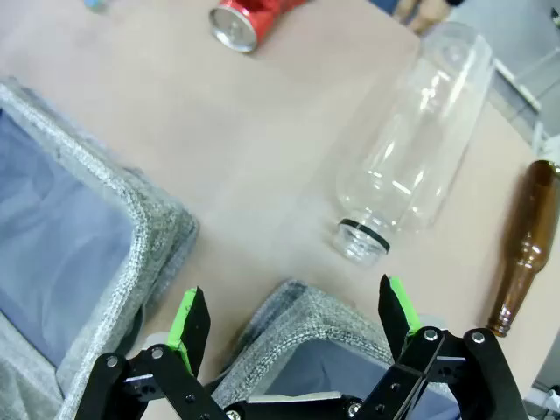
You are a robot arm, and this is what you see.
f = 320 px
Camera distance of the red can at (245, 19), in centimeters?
Roughly 22.7 cm.
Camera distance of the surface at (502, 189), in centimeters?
Roughly 29.2 cm.
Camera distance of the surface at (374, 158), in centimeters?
Roughly 27.4 cm.
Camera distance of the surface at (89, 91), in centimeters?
Roughly 24.7 cm.
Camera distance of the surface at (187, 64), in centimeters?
Roughly 26.1 cm.
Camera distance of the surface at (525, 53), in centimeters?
Roughly 86.9 cm.
